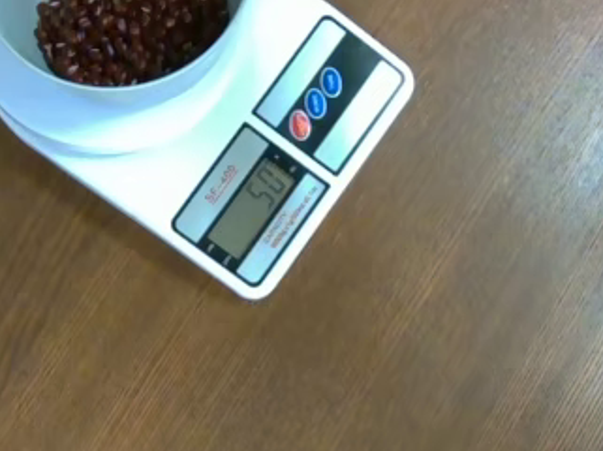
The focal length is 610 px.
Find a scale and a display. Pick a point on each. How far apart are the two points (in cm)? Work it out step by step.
Scale: at (233, 171), depth ≈ 31.7 cm
Display: at (262, 194), depth ≈ 31.8 cm
Offset across the image ≈ 1.9 cm
Depth offset = 31.8 - 31.7 = 0.1 cm
Total distance = sqrt(offset across the image^2 + depth offset^2) = sqrt(1.9^2 + 0.1^2) = 1.9 cm
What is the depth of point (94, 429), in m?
0.325
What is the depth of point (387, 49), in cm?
34.5
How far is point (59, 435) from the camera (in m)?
0.325
